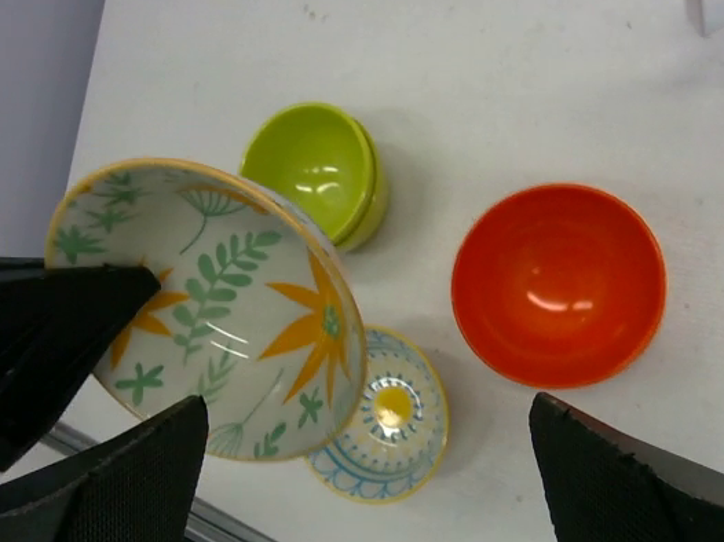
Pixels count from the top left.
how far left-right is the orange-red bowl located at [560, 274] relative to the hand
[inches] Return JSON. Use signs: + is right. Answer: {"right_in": 4.5}
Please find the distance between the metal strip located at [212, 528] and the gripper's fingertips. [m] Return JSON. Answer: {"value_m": 0.412}
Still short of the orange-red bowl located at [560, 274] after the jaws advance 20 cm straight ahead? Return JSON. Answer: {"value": false}
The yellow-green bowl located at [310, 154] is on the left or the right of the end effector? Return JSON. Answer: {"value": "left"}
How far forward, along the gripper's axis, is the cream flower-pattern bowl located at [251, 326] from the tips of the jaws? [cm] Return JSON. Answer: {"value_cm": 6.8}
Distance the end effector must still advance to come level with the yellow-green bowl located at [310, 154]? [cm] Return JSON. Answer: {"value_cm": 31.4}
